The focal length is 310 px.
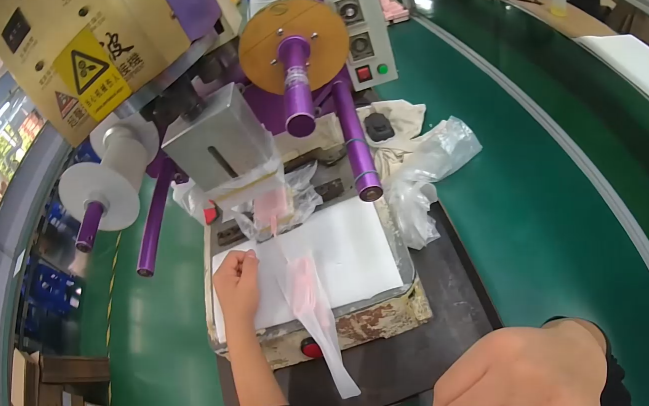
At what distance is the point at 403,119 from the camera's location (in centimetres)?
64.5

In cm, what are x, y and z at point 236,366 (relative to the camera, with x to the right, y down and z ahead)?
(-14.6, 24.5, 41.8)

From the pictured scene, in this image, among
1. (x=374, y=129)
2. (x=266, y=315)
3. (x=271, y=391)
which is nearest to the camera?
(x=271, y=391)

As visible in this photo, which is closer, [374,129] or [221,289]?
[221,289]

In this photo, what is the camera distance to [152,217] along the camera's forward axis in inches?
17.85

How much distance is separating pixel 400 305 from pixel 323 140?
1.246 feet

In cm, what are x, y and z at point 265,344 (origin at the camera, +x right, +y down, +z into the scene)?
(-10.6, 23.4, 47.6)

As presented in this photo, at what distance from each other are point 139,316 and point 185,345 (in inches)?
17.49

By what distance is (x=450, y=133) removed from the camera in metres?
0.504

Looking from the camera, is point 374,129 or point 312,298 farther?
point 374,129

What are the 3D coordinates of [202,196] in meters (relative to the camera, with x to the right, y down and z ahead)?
(-0.205, -0.014, 0.490)

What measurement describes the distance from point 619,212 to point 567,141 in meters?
0.185

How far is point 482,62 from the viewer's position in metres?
0.700

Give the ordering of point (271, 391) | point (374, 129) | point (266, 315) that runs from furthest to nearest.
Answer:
point (374, 129) → point (266, 315) → point (271, 391)

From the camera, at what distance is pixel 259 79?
1.318 feet

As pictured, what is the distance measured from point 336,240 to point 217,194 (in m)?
0.212

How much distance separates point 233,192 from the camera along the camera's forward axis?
0.485 meters

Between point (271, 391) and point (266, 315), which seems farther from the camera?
point (266, 315)

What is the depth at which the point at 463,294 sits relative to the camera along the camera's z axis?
0.473 meters

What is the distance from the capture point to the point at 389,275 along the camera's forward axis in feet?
1.479

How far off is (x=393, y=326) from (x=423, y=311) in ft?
0.189

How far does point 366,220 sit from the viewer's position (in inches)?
20.20

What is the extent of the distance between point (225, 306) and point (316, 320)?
0.485 ft
